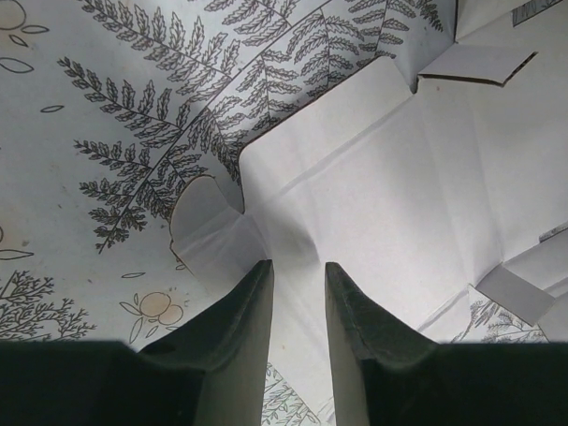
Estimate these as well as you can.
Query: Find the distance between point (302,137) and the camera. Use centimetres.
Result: 14.0 cm
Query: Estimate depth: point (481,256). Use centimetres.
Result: 20.7 cm
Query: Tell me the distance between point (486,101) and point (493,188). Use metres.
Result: 0.046 m
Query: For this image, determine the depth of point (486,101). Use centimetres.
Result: 16.8 cm
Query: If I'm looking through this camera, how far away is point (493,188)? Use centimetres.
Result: 19.1 cm
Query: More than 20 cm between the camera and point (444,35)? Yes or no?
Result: No
